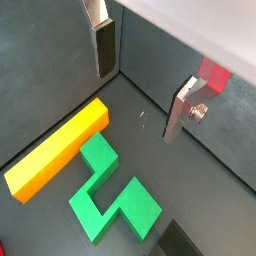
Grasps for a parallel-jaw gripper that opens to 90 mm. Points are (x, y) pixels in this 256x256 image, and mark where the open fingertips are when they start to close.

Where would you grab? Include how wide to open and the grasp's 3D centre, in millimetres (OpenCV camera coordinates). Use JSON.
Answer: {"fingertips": [[77, 232], [101, 203]], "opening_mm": 50, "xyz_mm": [-59, 110, 259]}

